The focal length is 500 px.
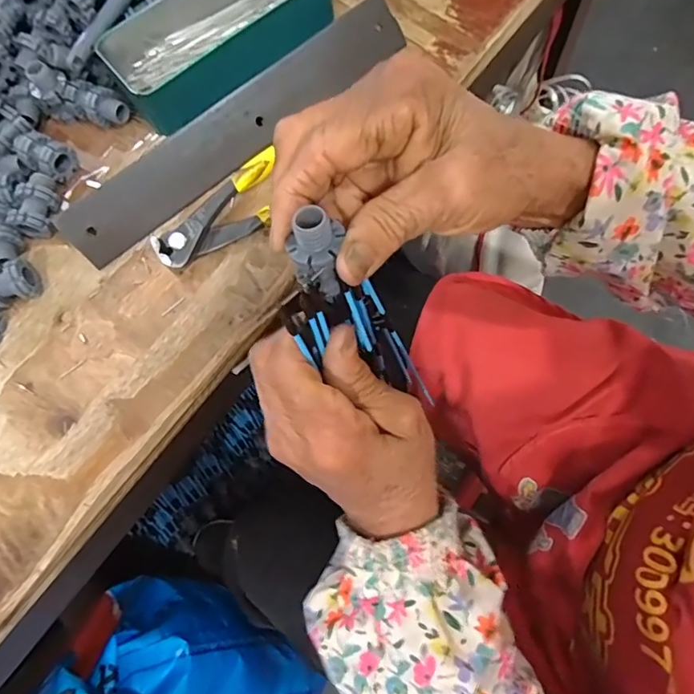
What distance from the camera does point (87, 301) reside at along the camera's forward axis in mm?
300

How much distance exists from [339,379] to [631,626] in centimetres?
23.6

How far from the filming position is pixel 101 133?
33.6cm

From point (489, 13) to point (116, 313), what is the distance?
0.318 metres

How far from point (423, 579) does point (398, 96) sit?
204 mm

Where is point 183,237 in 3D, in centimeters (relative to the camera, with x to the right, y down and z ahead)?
(-9.7, -6.5, 29.2)

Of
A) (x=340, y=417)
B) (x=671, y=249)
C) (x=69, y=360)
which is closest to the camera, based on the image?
(x=340, y=417)

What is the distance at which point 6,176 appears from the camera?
1.013 ft

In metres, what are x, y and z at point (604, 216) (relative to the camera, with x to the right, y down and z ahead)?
(0.116, -0.059, 0.222)

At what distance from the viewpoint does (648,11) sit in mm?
1350

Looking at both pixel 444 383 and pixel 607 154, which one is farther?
pixel 444 383

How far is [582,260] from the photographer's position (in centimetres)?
24.8

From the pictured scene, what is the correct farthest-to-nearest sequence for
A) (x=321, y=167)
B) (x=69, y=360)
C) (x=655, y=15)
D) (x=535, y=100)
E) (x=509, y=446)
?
1. (x=655, y=15)
2. (x=535, y=100)
3. (x=509, y=446)
4. (x=69, y=360)
5. (x=321, y=167)

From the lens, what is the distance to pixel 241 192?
30.3 cm

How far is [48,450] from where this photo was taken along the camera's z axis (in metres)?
0.271

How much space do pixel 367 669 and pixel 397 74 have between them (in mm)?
254

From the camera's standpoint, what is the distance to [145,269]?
0.303 m

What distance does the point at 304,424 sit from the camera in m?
0.204

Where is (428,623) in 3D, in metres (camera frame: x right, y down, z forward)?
(0.036, 0.123, 0.221)

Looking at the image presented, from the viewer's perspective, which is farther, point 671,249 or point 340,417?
point 671,249

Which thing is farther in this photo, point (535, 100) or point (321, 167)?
point (535, 100)

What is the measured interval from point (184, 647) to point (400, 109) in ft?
1.827

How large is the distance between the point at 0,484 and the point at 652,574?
367mm
